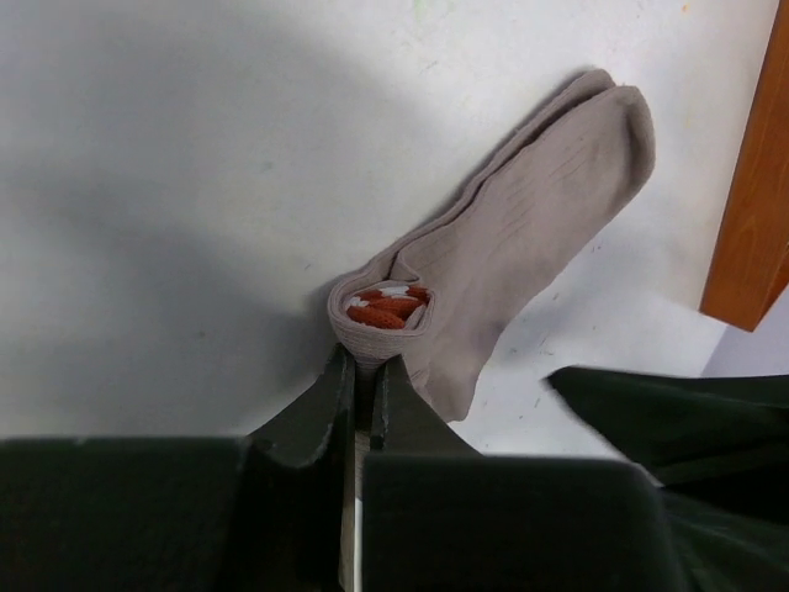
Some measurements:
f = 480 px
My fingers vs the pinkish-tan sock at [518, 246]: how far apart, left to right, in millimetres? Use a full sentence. Seen from the wrist camera, the pinkish-tan sock at [518, 246] is offset from the fingertips by 59 millimetres right.
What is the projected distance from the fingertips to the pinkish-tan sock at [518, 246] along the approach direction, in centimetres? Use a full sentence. Measured along the approach axis, the fingertips are short of the pinkish-tan sock at [518, 246] by 7.0 centimetres.
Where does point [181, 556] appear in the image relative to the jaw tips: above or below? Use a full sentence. Point [181, 556] appears below the jaw tips in the image.
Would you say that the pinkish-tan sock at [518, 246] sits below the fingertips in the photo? No.
